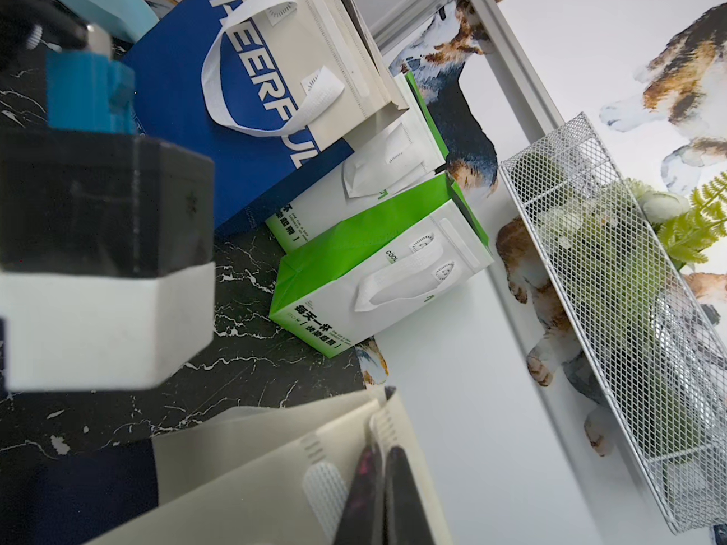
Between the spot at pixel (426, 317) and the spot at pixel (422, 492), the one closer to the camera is the spot at pixel (422, 492).
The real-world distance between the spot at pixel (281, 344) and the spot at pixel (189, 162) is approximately forty-two centimetres.
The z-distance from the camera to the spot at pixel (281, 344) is forty-eight centimetres.
